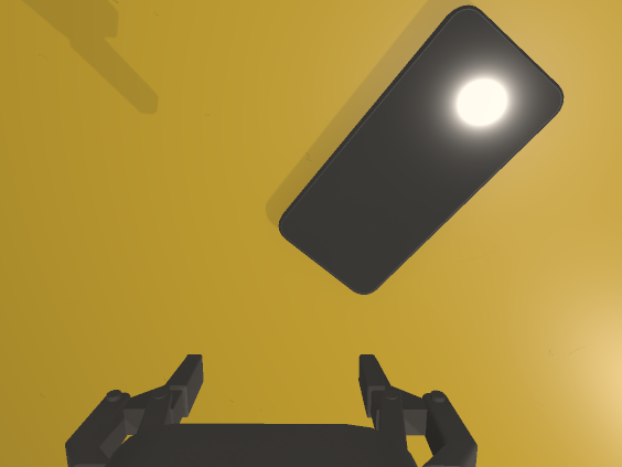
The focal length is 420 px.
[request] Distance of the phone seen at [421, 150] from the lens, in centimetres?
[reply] 21.3 centimetres.
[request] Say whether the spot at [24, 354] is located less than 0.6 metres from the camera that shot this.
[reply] Yes.
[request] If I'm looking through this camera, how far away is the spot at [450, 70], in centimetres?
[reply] 19.9 centimetres.
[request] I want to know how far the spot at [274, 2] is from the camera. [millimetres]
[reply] 202 millimetres.
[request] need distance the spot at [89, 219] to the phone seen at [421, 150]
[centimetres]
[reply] 19.7 centimetres.
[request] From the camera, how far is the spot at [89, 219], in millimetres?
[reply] 252 millimetres.
